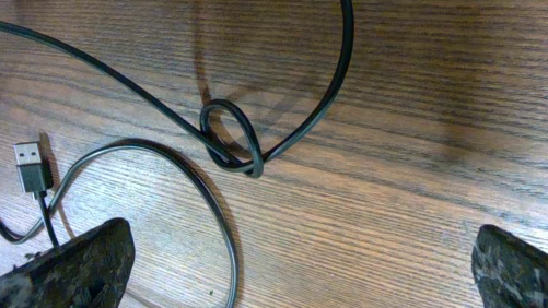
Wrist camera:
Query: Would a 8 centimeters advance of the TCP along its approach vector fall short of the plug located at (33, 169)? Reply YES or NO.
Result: YES
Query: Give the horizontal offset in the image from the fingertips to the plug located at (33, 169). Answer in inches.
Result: left 6.4 inches
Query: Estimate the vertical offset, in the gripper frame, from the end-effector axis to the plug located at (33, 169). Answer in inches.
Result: down 1.9 inches
